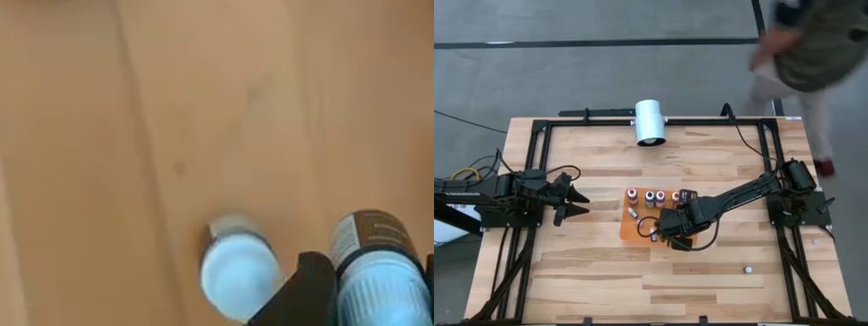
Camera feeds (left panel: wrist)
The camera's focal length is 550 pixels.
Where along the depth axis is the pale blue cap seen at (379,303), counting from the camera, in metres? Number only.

0.086

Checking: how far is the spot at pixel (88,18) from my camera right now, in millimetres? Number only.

155

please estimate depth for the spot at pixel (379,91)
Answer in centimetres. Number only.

16.1

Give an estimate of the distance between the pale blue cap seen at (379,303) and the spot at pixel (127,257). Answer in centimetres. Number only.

9.1

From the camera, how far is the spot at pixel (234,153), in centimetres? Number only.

16.1

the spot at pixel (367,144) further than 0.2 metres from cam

no

